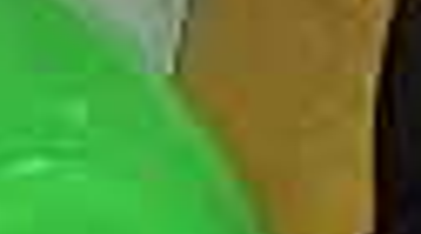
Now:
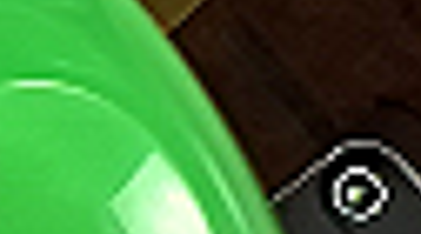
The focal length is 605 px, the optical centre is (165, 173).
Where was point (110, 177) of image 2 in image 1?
out of view
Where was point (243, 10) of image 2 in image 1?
hidden
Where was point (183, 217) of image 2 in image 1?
out of view
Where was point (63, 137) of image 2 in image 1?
out of view
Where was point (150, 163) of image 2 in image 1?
out of view
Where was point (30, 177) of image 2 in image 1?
out of view
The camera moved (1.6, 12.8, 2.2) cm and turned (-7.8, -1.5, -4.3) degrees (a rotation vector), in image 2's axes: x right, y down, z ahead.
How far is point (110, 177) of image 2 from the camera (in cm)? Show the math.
Match in image 1: out of view, so can't triangulate
Depth by eye ≈ 16.1 cm
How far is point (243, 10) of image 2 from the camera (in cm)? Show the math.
Match in image 1: hidden, so can't triangulate
Depth by eye ≈ 96.3 cm
